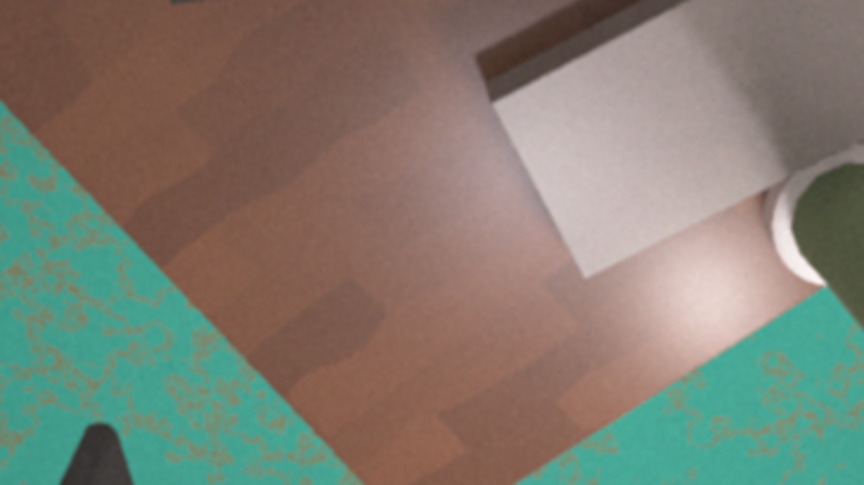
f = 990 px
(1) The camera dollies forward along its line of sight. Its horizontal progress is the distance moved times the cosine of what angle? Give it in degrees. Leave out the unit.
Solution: 68
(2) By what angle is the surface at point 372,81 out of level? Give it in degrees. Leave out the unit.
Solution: 0
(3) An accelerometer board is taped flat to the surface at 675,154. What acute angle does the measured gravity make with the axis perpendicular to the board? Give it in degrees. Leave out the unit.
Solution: 0
